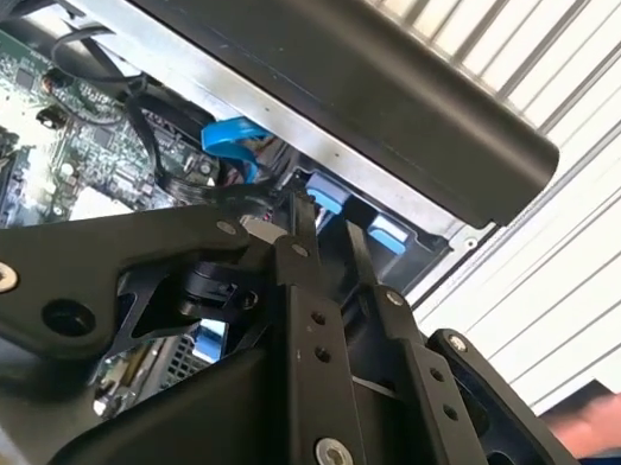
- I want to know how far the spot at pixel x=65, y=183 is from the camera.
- About 0.353 m from the camera.
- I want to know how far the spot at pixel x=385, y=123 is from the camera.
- About 0.158 m from the camera.
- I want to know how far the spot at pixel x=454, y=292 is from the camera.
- About 0.392 m from the camera.
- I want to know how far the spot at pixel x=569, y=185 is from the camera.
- About 0.334 m from the camera.
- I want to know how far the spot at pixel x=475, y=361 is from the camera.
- About 0.113 m from the camera.
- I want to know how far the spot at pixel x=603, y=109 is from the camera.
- About 0.305 m from the camera.
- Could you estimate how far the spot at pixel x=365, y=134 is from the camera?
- 0.161 m or so.
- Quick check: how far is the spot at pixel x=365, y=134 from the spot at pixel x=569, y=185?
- It's about 0.239 m.
